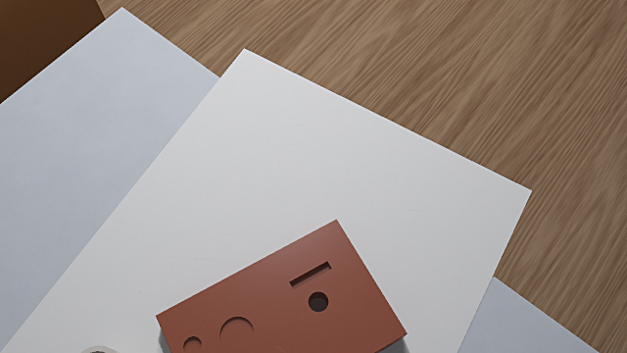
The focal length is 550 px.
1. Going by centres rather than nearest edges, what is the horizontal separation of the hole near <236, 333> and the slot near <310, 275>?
8.6 cm
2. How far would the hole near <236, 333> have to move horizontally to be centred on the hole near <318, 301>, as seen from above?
7.9 cm
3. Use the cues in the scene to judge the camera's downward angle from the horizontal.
65°
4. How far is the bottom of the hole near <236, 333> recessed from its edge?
0.3 cm
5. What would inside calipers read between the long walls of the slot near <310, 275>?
0.9 cm
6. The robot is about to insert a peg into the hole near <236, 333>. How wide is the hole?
3.1 cm
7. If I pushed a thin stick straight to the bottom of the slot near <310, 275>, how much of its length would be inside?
0.6 cm
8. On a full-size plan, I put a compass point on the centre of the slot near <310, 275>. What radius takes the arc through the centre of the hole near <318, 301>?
2.6 cm
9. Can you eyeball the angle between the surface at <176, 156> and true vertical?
90°
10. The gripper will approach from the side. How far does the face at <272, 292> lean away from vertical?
90°
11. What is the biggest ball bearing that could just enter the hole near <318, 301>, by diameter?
1.9 cm
